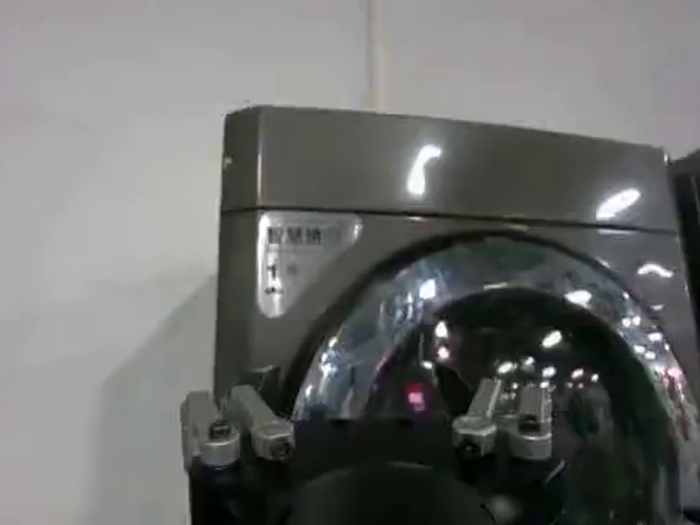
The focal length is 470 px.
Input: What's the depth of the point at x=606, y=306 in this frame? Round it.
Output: The camera is 0.61 m from the point at x=606, y=306.
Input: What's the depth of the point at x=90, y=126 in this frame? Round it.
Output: The camera is 1.25 m from the point at x=90, y=126.
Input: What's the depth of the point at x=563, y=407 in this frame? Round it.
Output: The camera is 0.60 m from the point at x=563, y=407.
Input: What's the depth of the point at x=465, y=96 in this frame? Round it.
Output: The camera is 1.62 m from the point at x=465, y=96.
